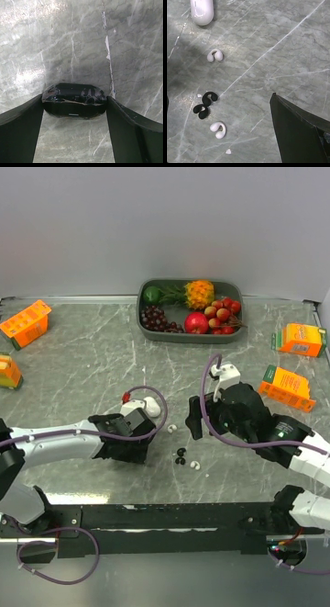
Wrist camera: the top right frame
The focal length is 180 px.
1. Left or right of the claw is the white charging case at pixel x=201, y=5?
left
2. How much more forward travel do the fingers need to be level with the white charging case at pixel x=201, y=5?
~207 millimetres
